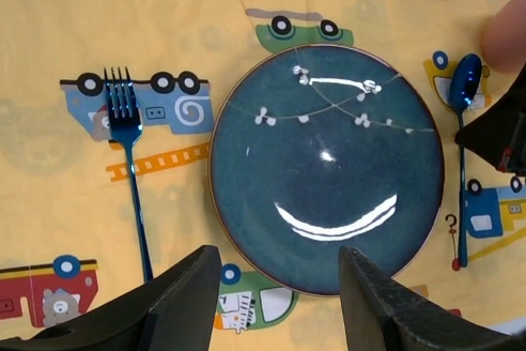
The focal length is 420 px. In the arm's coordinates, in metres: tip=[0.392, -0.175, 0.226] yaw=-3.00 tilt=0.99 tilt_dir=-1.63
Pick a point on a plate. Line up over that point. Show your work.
Plate: at (326, 162)
Going straight down, the gripper lands at: (213, 245)
Gap right in the image ~ 0.098 m
Gap up in the image ~ 0.072 m
Image right, in the arm's axes = (cos(yaw), sin(yaw)) = (cos(-3.00), sin(-3.00)) = (-0.990, -0.141)
Image up, in the arm's axes = (-sin(yaw), cos(yaw)) = (0.141, -0.990)
Move = gap right * image right + gap up * image up = 0.098 * (-0.990, -0.141) + 0.072 * (0.141, -0.990) = (-0.087, -0.085) m
New position = tip + move = (0.392, -0.175) + (-0.087, -0.085) = (0.305, -0.260) m
Distance to move = sqrt((-0.087)**2 + (-0.085)**2) = 0.122 m
Lined up before the move (within 0.02 m)? 0.122 >= 0.02, so no
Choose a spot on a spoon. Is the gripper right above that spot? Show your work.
Spoon: at (464, 85)
Going straight down, the gripper lands at: (213, 245)
Gap right in the image ~ 0.233 m
Gap up in the image ~ 0.150 m
Image right, in the arm's axes = (cos(yaw), sin(yaw)) = (cos(-3.00), sin(-3.00)) = (-0.990, -0.141)
Image up, in the arm's axes = (-sin(yaw), cos(yaw)) = (0.141, -0.990)
Move = gap right * image right + gap up * image up = 0.233 * (-0.990, -0.141) + 0.150 * (0.141, -0.990) = (-0.210, -0.181) m
New position = tip + move = (0.392, -0.175) + (-0.210, -0.181) = (0.182, -0.356) m
Distance to move = sqrt((-0.210)**2 + (-0.181)**2) = 0.277 m
Lined up (within 0.02 m)? 0.277 >= 0.02, so no
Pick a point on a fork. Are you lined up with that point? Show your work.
Fork: at (122, 103)
Going straight down, the gripper lands at: (213, 245)
Gap right in the image ~ -0.073 m
Gap up in the image ~ 0.112 m
Image right, in the arm's axes = (cos(yaw), sin(yaw)) = (cos(-3.00), sin(-3.00)) = (-0.990, -0.141)
Image up, in the arm's axes = (-sin(yaw), cos(yaw)) = (0.141, -0.990)
Move = gap right * image right + gap up * image up = -0.073 * (-0.990, -0.141) + 0.112 * (0.141, -0.990) = (0.088, -0.101) m
New position = tip + move = (0.392, -0.175) + (0.088, -0.101) = (0.480, -0.276) m
Distance to move = sqrt(0.088**2 + (-0.101)**2) = 0.134 m
Lined up (within 0.02 m)? 0.134 >= 0.02, so no
